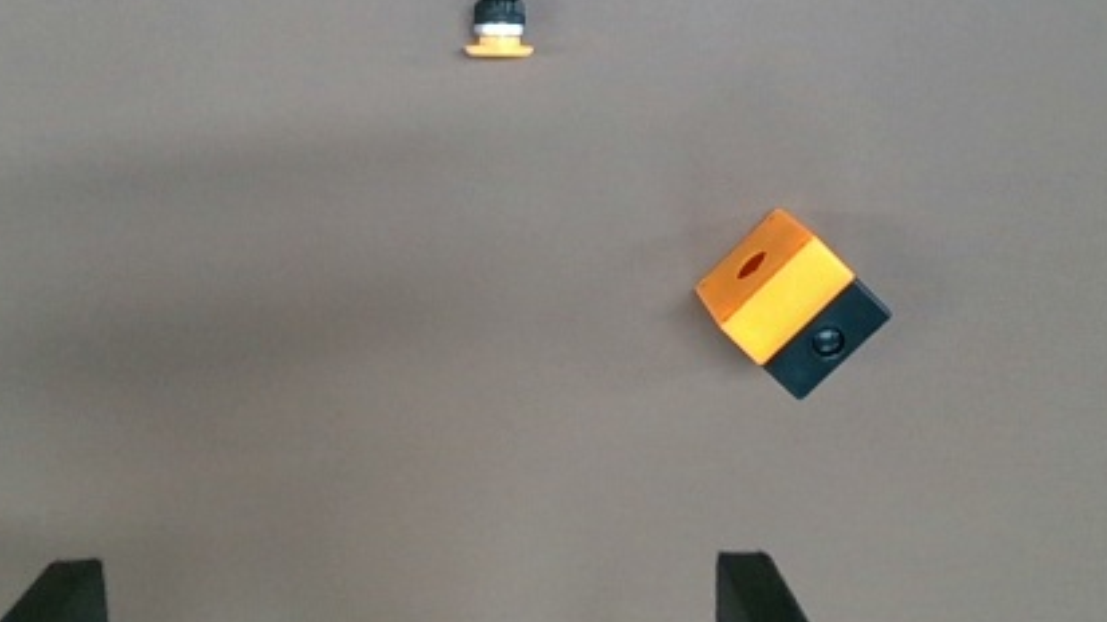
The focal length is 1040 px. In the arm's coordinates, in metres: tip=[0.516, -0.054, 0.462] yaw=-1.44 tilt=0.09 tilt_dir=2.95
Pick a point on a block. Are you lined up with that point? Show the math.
Block: at (792, 306)
Spot straight below the gripper: (476, 142)
Gap right in the image ≈ 0.172 m
Gap up in the image ≈ -0.081 m
Image right, in the arm's axes = (cos(yaw), sin(yaw)) = (cos(-1.44), sin(-1.44)) = (0.130, -0.991)
Image up, in the arm's axes = (-sin(yaw), cos(yaw)) = (0.991, 0.130)
Move = gap right * image right + gap up * image up = 0.172 * (0.130, -0.991) + (-0.081) * (0.991, 0.130) = (-0.058, -0.181) m
Target = tip + move = (0.516, -0.054) + (-0.058, -0.181) = (0.458, -0.235) m
Distance to move = sqrt((-0.058)^2 + (-0.181)^2) = 0.190 m
Lined up (within 0.02 m)? 0.190 >= 0.02, so no
